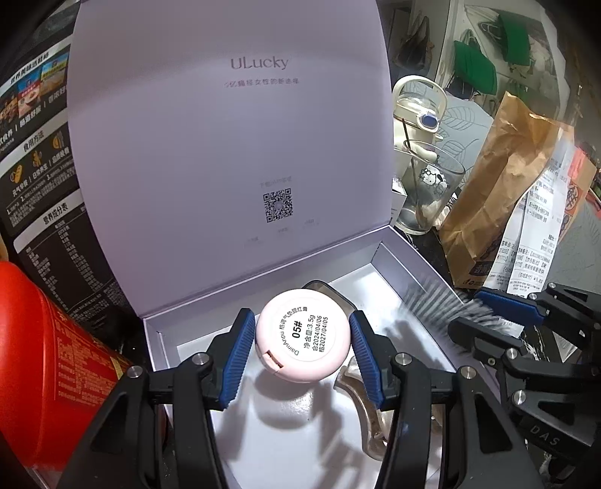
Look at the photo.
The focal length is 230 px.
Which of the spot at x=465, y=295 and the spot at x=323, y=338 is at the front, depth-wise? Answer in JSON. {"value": "spot at x=323, y=338"}
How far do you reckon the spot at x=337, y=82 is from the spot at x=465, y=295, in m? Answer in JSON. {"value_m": 0.264}
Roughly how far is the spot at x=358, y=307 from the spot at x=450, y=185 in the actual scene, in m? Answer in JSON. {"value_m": 0.186}
